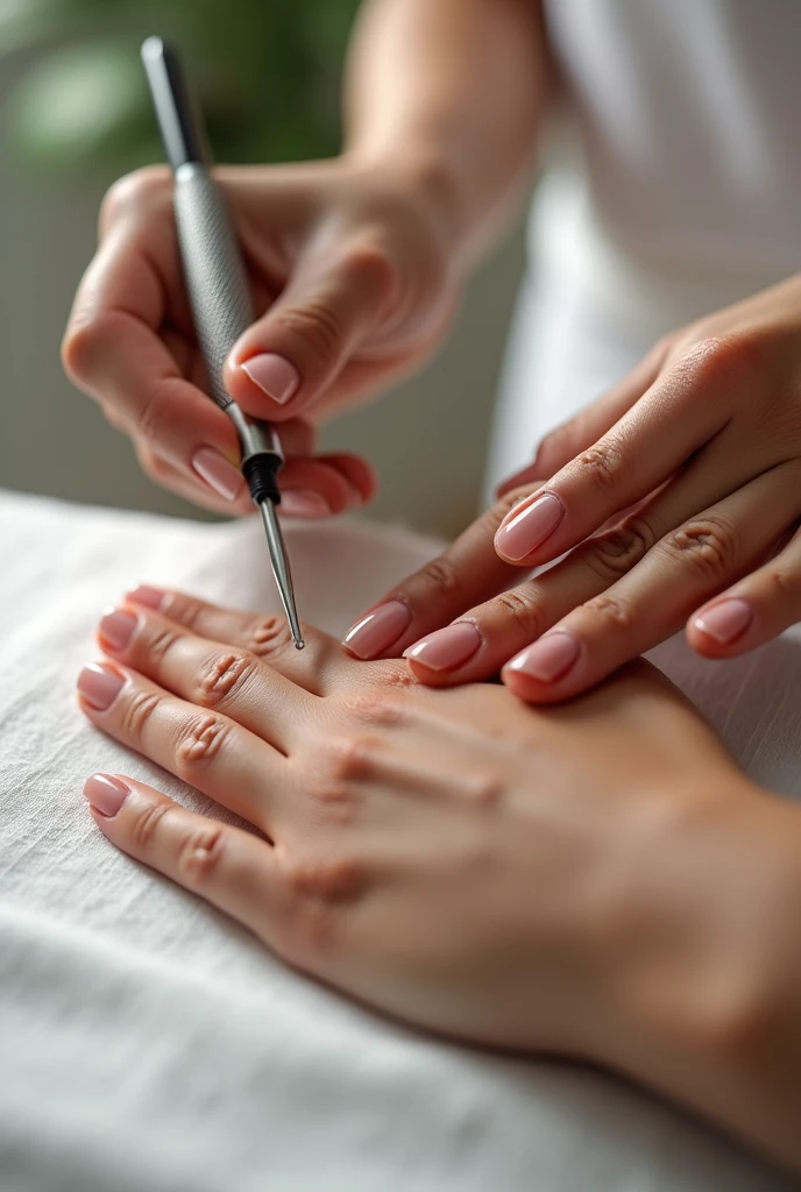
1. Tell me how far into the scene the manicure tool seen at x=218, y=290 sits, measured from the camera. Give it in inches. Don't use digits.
eleven inches
